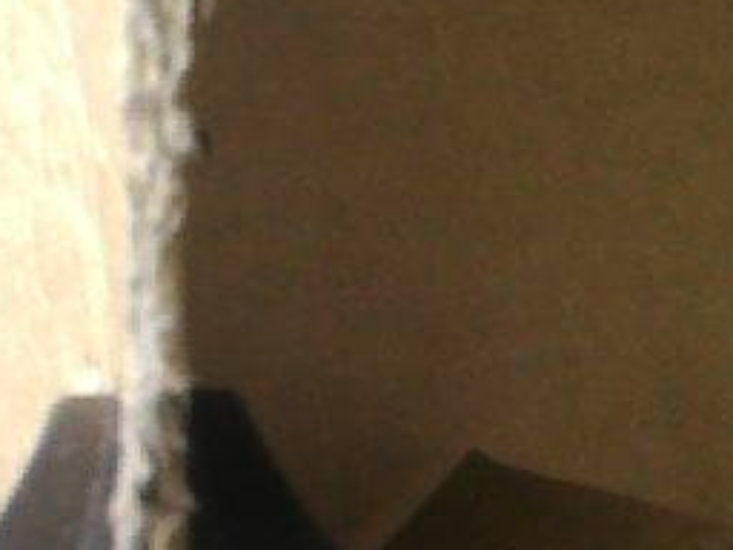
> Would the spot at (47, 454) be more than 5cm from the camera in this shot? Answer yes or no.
yes
